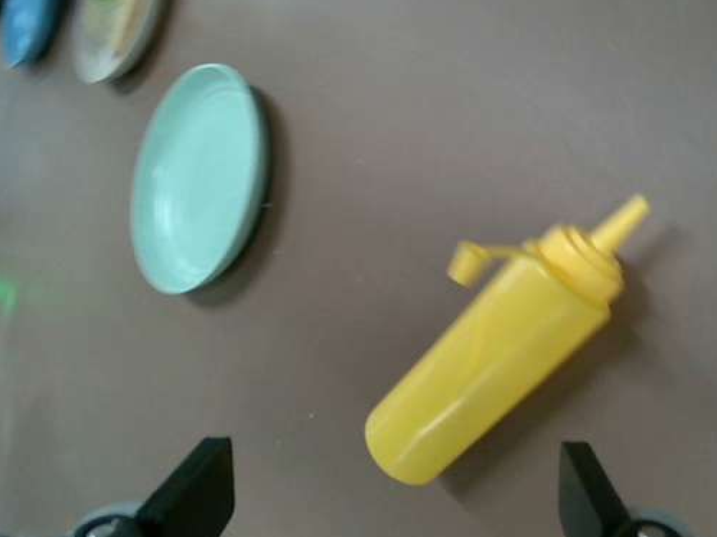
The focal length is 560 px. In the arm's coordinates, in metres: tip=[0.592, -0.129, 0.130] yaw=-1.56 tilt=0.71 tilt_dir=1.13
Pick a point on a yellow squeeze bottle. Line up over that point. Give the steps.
Yellow squeeze bottle: pixel (554, 290)
Where the gripper would land: (581, 408)
Gap right in the picture ≈ 0.009 m, after correcting for the viewing angle (in raw pixels, the point is left of the landing spot)
Gap up in the picture ≈ 0.053 m
Picture right, in the arm's axes = (cos(yaw), sin(yaw)) = (cos(-1.56), sin(-1.56)) = (0.011, -1.000)
Picture up, in the arm's axes = (-sin(yaw), cos(yaw)) = (1.000, 0.011)
Move = gap right · picture right + gap up · picture up = 0.009 · (0.011, -1.000) + 0.053 · (1.000, 0.011) = (0.053, -0.008) m
New position = tip + move = (0.592, -0.129) + (0.053, -0.008) = (0.645, -0.137) m
Distance to move = √(0.053² + (-0.008)²) = 0.054 m
Already lined up (within 0.02 m)? 0.054 ≥ 0.02, so no
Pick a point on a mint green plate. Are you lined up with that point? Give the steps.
Mint green plate: pixel (201, 166)
Where the gripper would land: (581, 408)
Gap right in the picture ≈ -0.345 m
Gap up in the picture ≈ 0.193 m
Picture right, in the arm's axes = (cos(yaw), sin(yaw)) = (cos(-1.56), sin(-1.56)) = (0.011, -1.000)
Picture up, in the arm's axes = (-sin(yaw), cos(yaw)) = (1.000, 0.011)
Move = gap right · picture right + gap up · picture up = -0.345 · (0.011, -1.000) + 0.193 · (1.000, 0.011) = (0.189, 0.347) m
New position = tip + move = (0.592, -0.129) + (0.189, 0.347) = (0.781, 0.218) m
Distance to move = √(0.189² + 0.347²) = 0.395 m
Lined up (within 0.02 m)? 0.395 ≥ 0.02, so no
